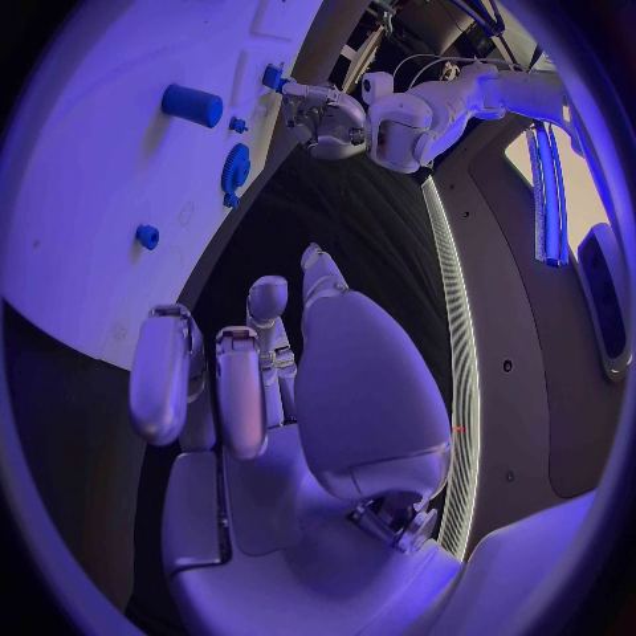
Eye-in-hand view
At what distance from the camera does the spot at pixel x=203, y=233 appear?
I'd say 21.6 centimetres.
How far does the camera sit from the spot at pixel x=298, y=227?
I'd estimate 69.9 centimetres.
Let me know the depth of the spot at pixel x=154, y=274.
About 13.5 centimetres from the camera.
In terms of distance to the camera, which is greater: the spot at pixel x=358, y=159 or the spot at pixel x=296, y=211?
the spot at pixel x=358, y=159
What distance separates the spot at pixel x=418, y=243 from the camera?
I'd estimate 139.1 centimetres.
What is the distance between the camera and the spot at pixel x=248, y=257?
54.5 centimetres from the camera.
